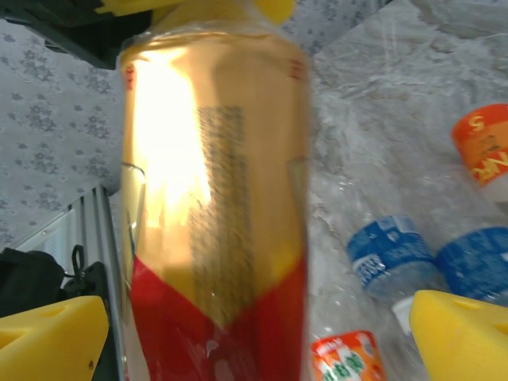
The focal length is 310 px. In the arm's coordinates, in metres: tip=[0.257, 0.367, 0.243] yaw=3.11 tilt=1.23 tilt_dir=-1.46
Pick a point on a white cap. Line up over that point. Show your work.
White cap: pixel (401, 309)
Where the gripper would land: (258, 308)
Offset right in the image ≈ 0.048 m
Offset up in the image ≈ 0.060 m
Image right, in the arm's axes = (cos(yaw), sin(yaw)) = (cos(3.11), sin(3.11)) = (-1.000, 0.032)
Image up, in the arm's axes = (-sin(yaw), cos(yaw)) = (-0.032, -1.000)
Move = offset right × image right + offset up × image up = 0.048 × (-1.000, 0.032) + 0.060 × (-0.032, -1.000) = (-0.050, -0.058) m
Goal = tip + move = (0.257, 0.367) + (-0.050, -0.058) = (0.207, 0.309) m
Length of the move = √((-0.050)² + (-0.058)²) = 0.077 m
Already lined up (within 0.02 m)? 0.077 ≥ 0.02, so no
